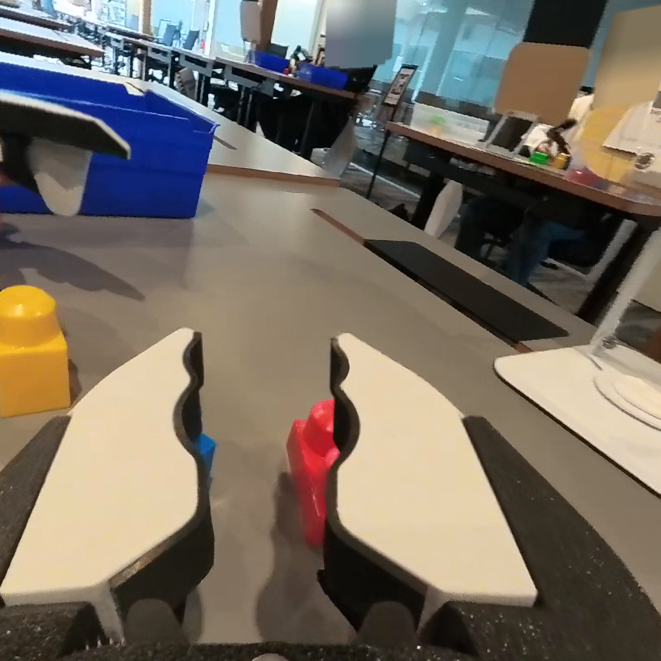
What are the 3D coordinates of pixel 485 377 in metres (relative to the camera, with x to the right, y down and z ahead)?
(0.118, 0.040, 0.380)

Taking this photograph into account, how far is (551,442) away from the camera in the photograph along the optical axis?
325 mm

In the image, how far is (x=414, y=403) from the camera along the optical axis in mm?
98

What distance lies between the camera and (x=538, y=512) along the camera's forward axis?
0.246ft

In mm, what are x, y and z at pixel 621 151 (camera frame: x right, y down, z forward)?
(225, -138, 414)

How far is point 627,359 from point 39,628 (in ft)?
1.780

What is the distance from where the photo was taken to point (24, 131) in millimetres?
240

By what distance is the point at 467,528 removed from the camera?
70mm

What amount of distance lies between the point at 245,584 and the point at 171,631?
133mm

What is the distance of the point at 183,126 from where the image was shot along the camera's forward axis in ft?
1.497

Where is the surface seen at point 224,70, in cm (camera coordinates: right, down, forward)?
(-90.6, -208.7, 383.6)

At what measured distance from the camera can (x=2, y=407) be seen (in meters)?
0.194

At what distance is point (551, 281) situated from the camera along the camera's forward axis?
140.44 inches

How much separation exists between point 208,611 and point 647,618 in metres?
0.142

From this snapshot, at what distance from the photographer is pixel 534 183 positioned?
1886mm
